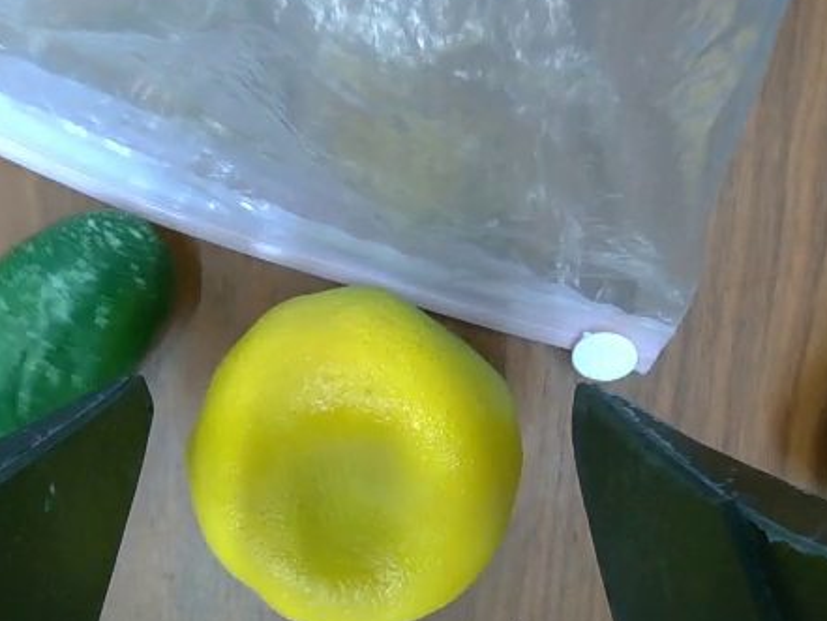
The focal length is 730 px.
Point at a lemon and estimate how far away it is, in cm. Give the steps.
Pixel: (355, 445)
Edges: (227, 357), (481, 571)
Size in the image = √((481 − 227)² + (571 − 357)²) = 332 px
Real size ≈ 6.7 cm
Depth = focal length × real size / size in the image = 730 × 6.7 / 332 = 14.7 cm
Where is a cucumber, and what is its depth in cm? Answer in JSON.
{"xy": [62, 318], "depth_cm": 16.1}
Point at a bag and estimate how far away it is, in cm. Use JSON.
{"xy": [443, 64], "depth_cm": 18.2}
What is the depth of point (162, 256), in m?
0.18
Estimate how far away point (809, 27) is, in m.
0.18
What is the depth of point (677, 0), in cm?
18.3
